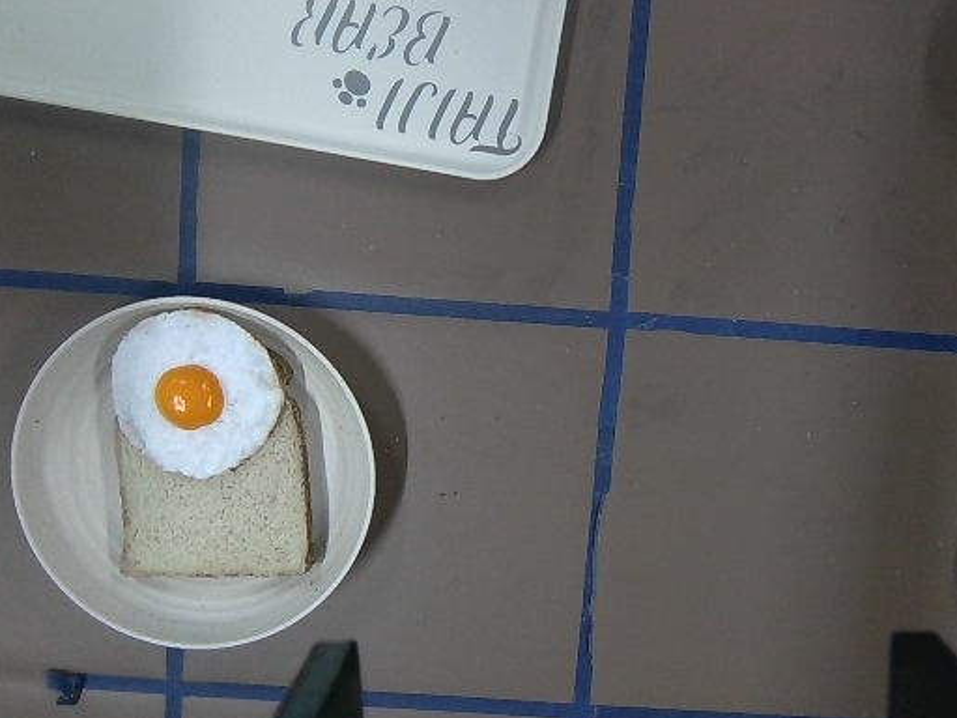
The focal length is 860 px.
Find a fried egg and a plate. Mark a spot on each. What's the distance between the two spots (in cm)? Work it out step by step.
Fried egg: pixel (197, 387), depth: about 46.7 cm
Plate: pixel (62, 444), depth: about 48.9 cm
Gap across the image: about 9.3 cm
Depth gap = 48.9 - 46.7 = 2.2 cm
Straight-line distance = sqrt(gap across the image^2 + depth gap^2) = sqrt(9.3^2 + 2.2^2) = 9.6 cm
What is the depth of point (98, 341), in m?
0.477
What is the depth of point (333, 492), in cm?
50.4
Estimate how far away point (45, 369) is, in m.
0.467
